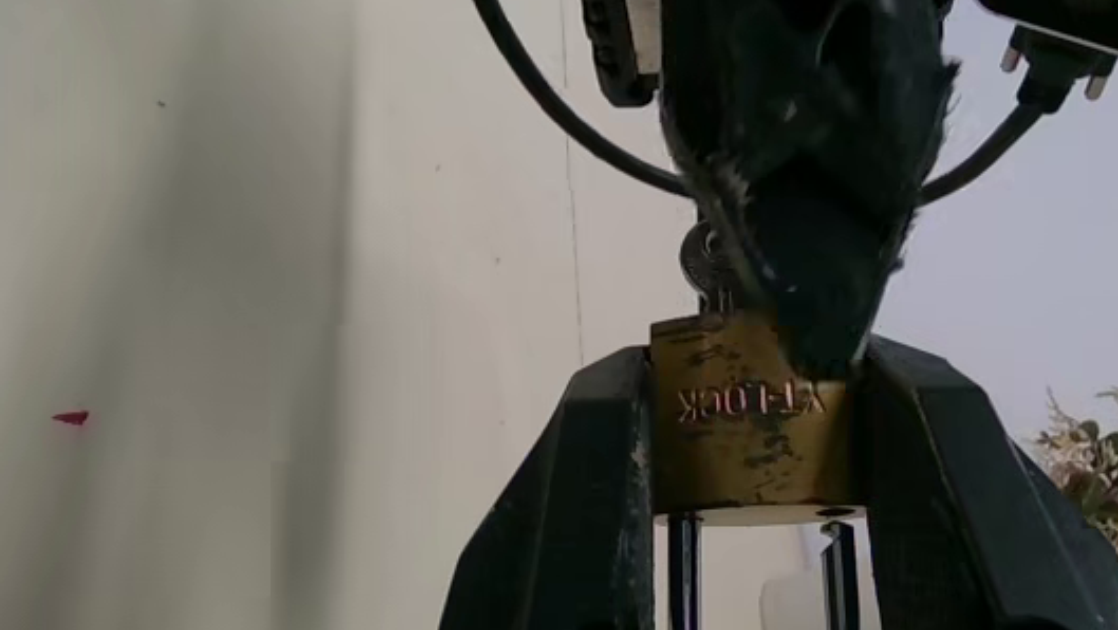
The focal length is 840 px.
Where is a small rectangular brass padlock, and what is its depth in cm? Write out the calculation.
Pixel: (751, 440)
Opposite edges: (751, 313), (758, 505)
Size in pixels = √((758 - 751)² + (505 - 313)²) = 192 px
True size ≈ 2.1 cm
Depth = focal length × true size / size in pixels = 840 × 2.1 / 192 = 9.2 cm
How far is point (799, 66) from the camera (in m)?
0.073
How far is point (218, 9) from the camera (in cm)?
22.5
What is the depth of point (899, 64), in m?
0.071
